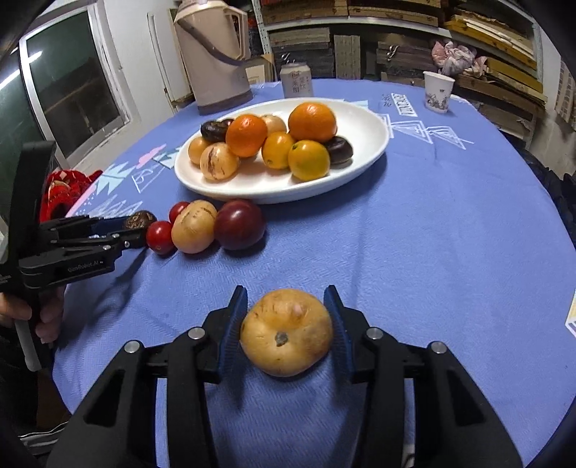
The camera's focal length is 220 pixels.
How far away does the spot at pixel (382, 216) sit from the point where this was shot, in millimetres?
Roughly 173 mm.

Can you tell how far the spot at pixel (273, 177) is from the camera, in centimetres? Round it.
Around 22 cm.

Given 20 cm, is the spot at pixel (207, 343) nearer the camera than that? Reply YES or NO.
YES

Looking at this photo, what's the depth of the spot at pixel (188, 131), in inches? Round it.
That's 17 in.

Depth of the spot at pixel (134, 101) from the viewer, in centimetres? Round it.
Depth: 100 cm.

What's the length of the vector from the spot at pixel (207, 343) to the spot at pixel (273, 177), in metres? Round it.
Straight line: 0.18 m.

